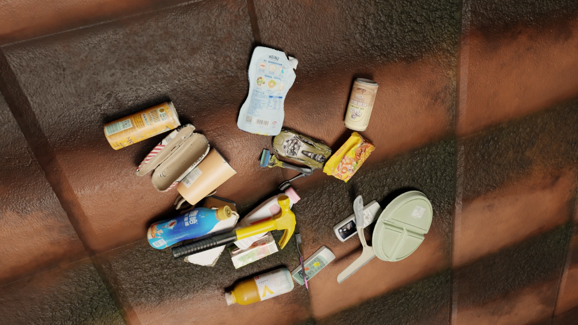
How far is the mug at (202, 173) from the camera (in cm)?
93.5
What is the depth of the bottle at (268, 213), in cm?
104.8
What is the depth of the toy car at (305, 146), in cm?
101.2
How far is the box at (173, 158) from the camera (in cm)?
90.5
